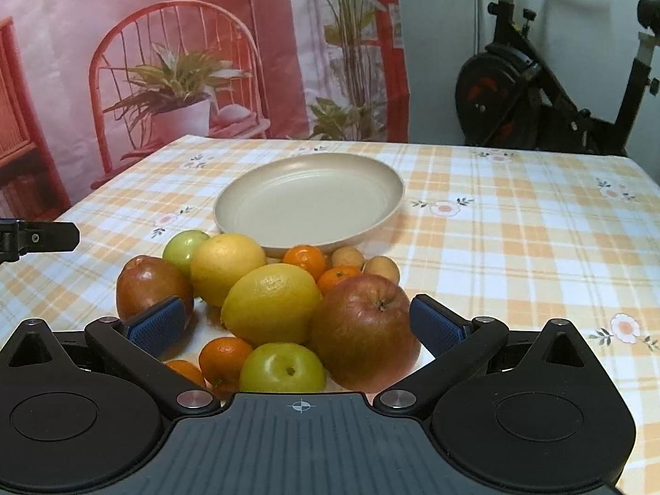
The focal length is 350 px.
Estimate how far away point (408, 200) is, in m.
0.359
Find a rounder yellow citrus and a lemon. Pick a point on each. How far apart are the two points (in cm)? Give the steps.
Rounder yellow citrus: pixel (228, 266), depth ≈ 23.5 cm
Lemon: pixel (272, 303), depth ≈ 19.9 cm
Gap in the image plane ≈ 3.7 cm
Depth gap = 23.5 − 19.9 = 3.6 cm
Total distance = √(gap in the image plane² + depth gap²) = √(3.7² + 3.6²) = 5.2 cm
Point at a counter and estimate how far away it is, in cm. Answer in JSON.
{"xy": [522, 227], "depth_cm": 28.2}
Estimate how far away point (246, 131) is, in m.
0.842
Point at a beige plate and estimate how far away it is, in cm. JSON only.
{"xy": [374, 171], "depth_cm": 38.6}
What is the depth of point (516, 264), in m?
0.244
